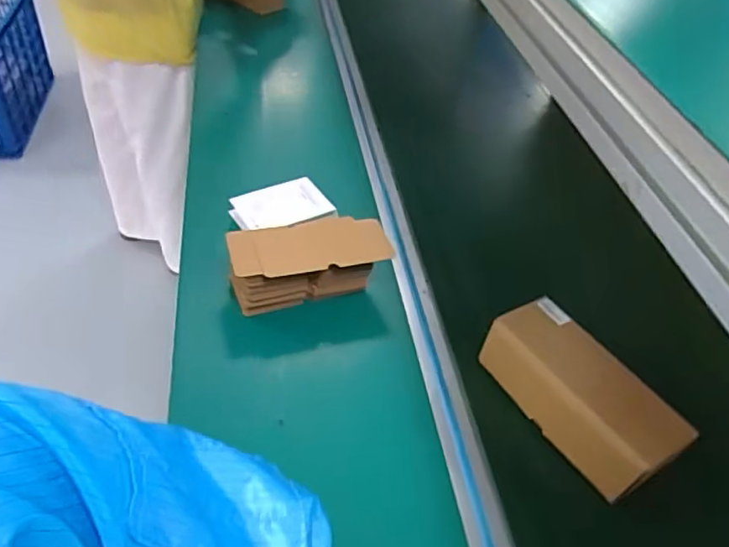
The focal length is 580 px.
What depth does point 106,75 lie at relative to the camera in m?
1.389

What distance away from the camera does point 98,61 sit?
1370 mm

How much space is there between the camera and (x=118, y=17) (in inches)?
49.91

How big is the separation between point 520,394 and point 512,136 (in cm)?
103.9

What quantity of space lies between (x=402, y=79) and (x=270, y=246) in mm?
1197

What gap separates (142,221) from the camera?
1.795m

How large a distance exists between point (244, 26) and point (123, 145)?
461 mm

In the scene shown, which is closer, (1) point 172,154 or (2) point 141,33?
(2) point 141,33

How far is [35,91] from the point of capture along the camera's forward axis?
244.6 cm

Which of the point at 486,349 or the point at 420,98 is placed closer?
the point at 486,349

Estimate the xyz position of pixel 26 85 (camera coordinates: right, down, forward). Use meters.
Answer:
(-1.423, -0.785, 2.425)

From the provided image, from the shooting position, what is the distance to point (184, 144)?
148.6cm

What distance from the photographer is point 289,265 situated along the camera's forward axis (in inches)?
28.09

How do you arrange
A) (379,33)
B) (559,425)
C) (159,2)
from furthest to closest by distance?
1. (379,33)
2. (159,2)
3. (559,425)

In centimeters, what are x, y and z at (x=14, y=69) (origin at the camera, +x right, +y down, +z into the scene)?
(-143.7, -83.5, 236.7)

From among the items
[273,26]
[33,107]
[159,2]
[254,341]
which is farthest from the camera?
[33,107]

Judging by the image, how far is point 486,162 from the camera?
1.660 m

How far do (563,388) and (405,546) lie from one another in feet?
0.855

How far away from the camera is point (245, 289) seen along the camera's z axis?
72.2 centimetres

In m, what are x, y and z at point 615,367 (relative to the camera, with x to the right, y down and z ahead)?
(0.284, 0.109, 0.676)

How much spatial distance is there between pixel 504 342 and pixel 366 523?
27.4cm

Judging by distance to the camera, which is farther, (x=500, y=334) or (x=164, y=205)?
(x=164, y=205)

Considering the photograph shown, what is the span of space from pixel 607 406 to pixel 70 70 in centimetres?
258.0
